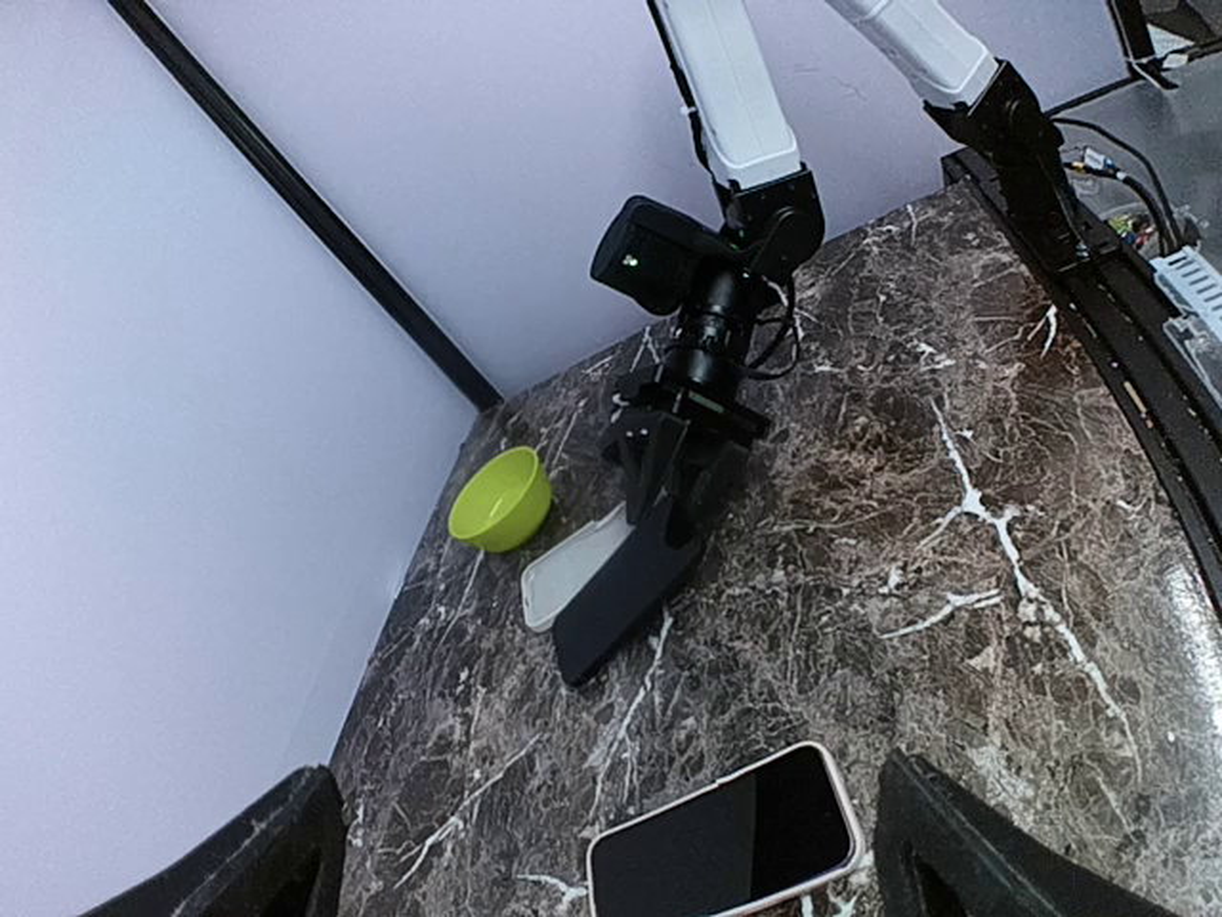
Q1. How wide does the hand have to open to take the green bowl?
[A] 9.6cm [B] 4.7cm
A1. A

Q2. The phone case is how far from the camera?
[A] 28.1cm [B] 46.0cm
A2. A

